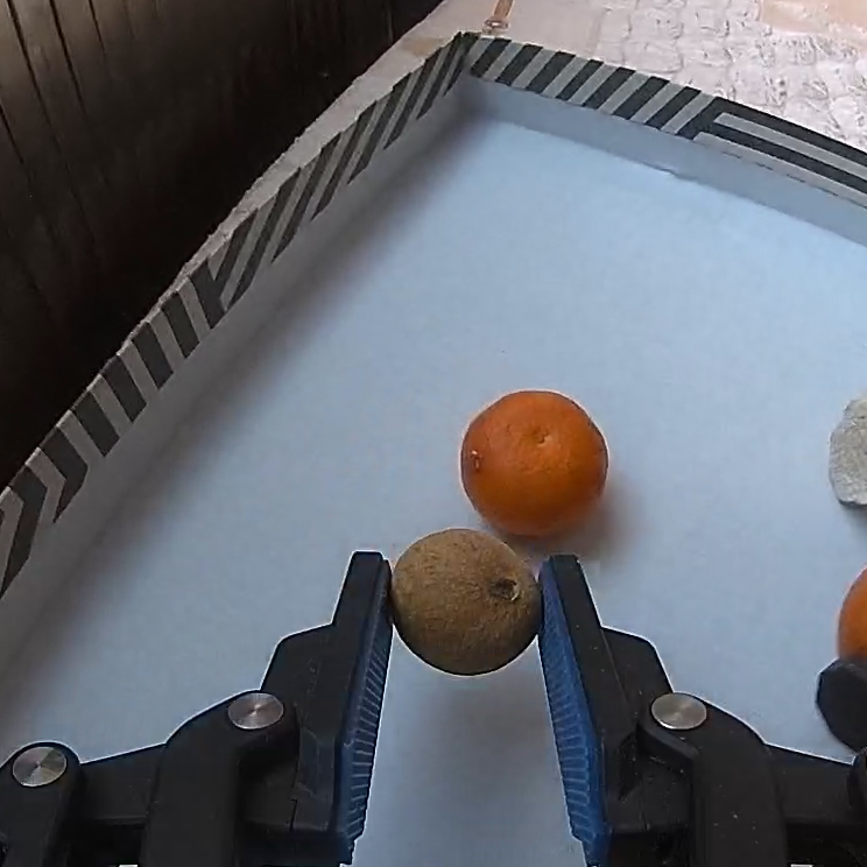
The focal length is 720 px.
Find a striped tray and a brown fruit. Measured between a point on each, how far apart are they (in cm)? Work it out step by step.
Striped tray: pixel (282, 230), depth ~ 18.9 cm
Brown fruit: pixel (466, 615), depth ~ 10.8 cm
Offset in the image plane ~ 9.5 cm
Depth offset = 18.9 - 10.8 = 8.1 cm
Total distance = sqrt(offset in the image plane**2 + depth offset**2) = sqrt(9.5**2 + 8.1**2) = 12.5 cm
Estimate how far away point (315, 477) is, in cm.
17.1
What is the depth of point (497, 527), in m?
0.164
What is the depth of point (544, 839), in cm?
12.3
